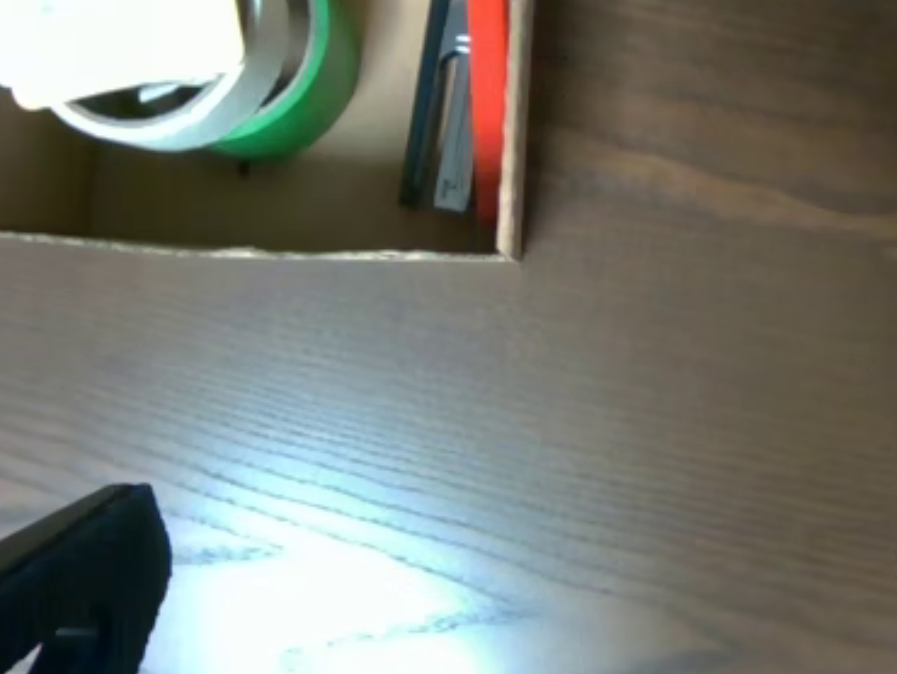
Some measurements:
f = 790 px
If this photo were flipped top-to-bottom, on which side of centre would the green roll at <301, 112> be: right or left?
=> Left
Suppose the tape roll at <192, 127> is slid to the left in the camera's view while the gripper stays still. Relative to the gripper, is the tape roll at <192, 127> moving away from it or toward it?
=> Away from it
